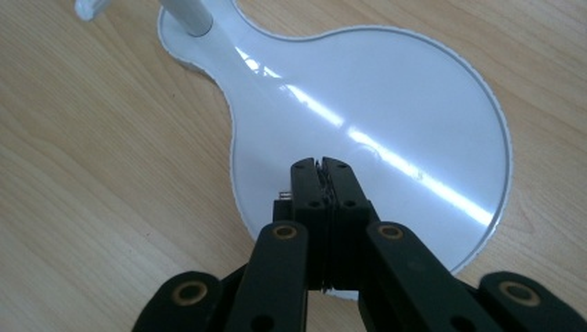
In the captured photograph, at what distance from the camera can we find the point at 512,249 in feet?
0.601

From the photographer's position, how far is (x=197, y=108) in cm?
21.5

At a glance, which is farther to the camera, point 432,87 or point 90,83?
point 90,83

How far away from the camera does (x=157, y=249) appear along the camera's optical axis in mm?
215

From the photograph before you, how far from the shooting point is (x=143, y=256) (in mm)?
216

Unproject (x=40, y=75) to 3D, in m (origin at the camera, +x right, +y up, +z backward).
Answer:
(-0.198, 0.071, -0.234)

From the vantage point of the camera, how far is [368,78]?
18.9 cm

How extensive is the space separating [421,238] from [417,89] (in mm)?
91

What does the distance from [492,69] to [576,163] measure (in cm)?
7.5

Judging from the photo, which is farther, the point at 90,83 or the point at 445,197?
the point at 90,83

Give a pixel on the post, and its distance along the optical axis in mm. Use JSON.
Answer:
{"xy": [188, 15], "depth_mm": 184}

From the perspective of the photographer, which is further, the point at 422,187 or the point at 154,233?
the point at 154,233

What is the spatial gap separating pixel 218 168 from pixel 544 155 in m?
0.209

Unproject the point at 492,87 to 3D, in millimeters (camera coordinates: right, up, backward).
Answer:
(126, 49, -189)

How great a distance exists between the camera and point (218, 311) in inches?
2.06

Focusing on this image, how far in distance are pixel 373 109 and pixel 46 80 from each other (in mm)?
249

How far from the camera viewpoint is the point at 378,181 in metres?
0.185

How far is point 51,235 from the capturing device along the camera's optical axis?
0.744ft
